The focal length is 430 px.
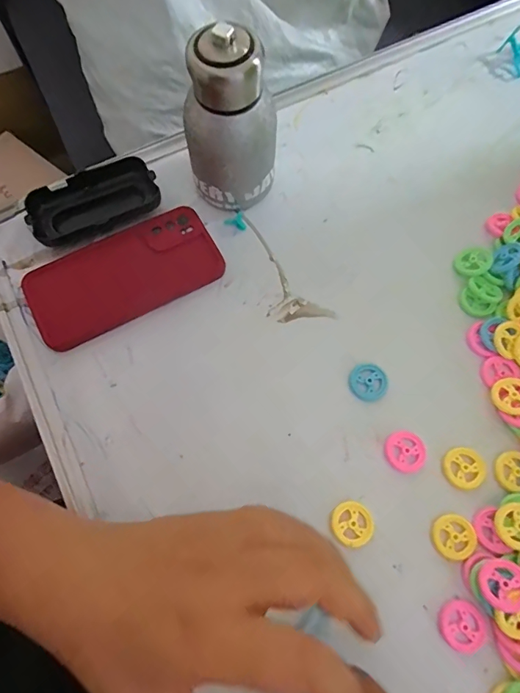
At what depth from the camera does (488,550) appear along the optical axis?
0.986ft

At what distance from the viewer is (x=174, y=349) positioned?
0.359 metres

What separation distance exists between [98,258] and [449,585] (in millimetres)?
368

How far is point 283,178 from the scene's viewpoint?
0.423 metres

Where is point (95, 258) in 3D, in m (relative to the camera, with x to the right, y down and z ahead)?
(-0.142, -0.076, 0.371)

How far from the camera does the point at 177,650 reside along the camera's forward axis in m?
0.174

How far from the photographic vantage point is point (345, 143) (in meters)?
0.427

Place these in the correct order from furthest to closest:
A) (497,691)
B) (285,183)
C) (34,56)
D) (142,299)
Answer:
(34,56) → (285,183) → (142,299) → (497,691)

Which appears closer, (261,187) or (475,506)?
(475,506)

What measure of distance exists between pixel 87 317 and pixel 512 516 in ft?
1.154

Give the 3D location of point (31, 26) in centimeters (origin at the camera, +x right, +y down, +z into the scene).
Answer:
(-46.2, -64.7, 86.8)

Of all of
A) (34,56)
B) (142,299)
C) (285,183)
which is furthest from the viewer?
(34,56)

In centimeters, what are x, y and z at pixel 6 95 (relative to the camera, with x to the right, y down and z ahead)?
(-56.0, -55.3, 95.0)

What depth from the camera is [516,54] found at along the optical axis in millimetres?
454

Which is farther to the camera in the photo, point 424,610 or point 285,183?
point 285,183

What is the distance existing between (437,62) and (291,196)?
8.84 inches

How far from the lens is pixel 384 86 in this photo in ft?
1.471

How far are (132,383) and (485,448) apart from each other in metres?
0.281

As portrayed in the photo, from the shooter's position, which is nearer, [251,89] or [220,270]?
[251,89]

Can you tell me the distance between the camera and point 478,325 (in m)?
0.353

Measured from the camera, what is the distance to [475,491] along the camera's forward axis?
1.032 feet

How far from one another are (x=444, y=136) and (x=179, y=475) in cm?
40.7

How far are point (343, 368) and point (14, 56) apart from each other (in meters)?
0.985
